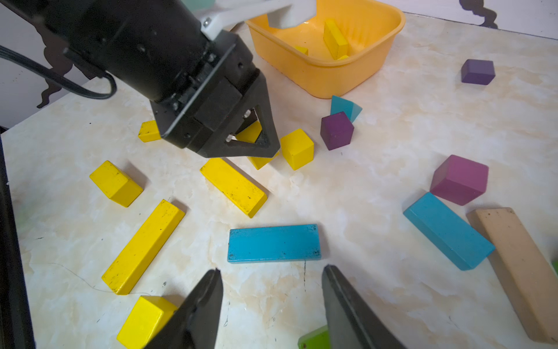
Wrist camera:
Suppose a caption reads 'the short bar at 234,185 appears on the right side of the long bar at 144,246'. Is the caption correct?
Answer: Yes
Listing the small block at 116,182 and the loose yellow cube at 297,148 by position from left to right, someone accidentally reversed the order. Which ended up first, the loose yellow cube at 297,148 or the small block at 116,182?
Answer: The loose yellow cube
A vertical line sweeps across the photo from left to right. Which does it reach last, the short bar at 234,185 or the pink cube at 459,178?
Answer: The pink cube
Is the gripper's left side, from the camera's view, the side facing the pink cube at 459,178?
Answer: No
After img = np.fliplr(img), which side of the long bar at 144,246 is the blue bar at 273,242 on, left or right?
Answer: Left
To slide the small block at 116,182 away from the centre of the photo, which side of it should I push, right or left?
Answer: Right
